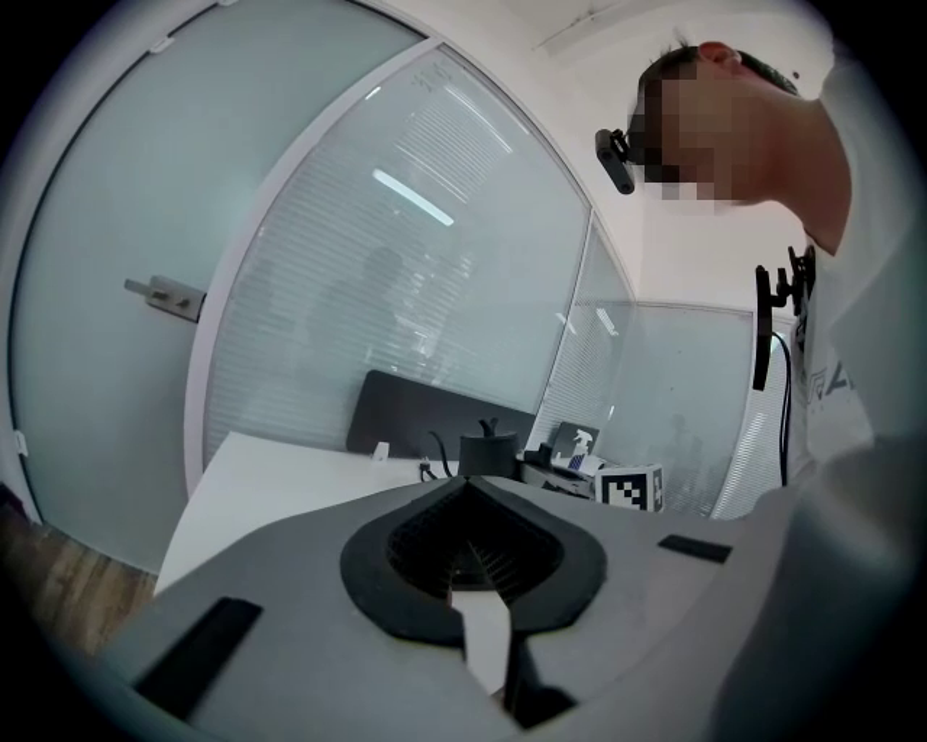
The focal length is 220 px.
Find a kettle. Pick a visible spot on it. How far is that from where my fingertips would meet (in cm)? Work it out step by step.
Where the fingertips would meet: pixel (480, 470), depth ~ 11.0 cm
Kettle: pixel (490, 448), depth ~ 33.2 cm
Ahead = object depth - fingertip depth = 33.2 - 11.0 = 22.2 cm
Right of the fingertips ~ 3.2 cm
Down from the fingertips ~ 7.1 cm
Total distance = sqrt(ahead**2 + right**2 + down**2) = sqrt(22.2**2 + 3.2**2 + 7.1**2) = 23.5 cm
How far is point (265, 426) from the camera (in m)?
0.43
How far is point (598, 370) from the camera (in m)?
1.51
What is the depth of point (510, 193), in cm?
73.7
